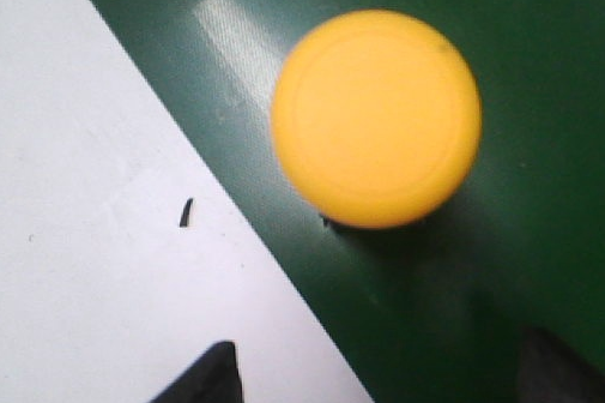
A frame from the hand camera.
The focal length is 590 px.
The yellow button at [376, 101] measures 1.2 inches across.
